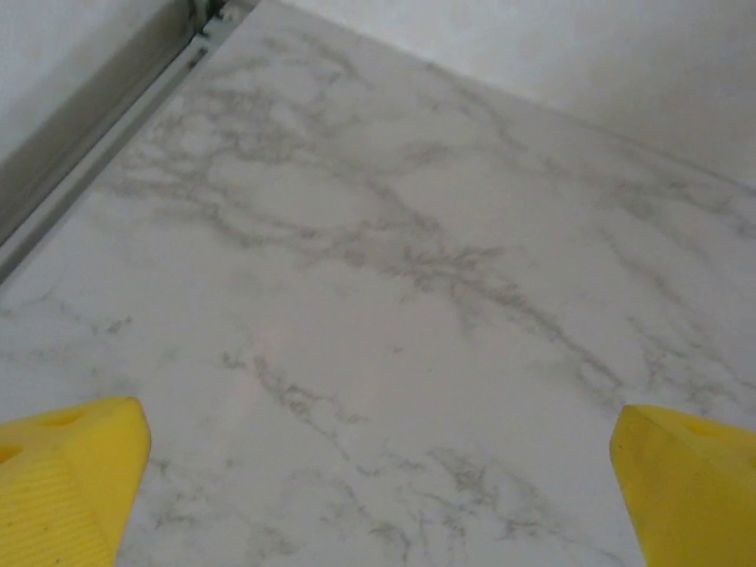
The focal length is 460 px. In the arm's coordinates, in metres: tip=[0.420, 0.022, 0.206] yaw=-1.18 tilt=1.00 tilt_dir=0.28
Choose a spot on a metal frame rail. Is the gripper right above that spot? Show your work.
Metal frame rail: pixel (95, 118)
Spot straight below the gripper: (325, 482)
Error right in the image ≈ -0.208 m
Error up in the image ≈ 0.276 m
Image right, in the arm's axes = (cos(yaw), sin(yaw)) = (cos(-1.18), sin(-1.18)) = (0.381, -0.925)
Image up, in the arm's axes = (-sin(yaw), cos(yaw)) = (0.925, 0.381)
Move = error right × image right + error up × image up = -0.208 × (0.381, -0.925) + 0.276 × (0.925, 0.381) = (0.176, 0.298) m
Goal = tip + move = (0.420, 0.022) + (0.176, 0.298) = (0.596, 0.320) m
Length of the move = √(0.176² + 0.298²) = 0.346 m
Lined up (within 0.02 m)? 0.346 ≥ 0.02, so no
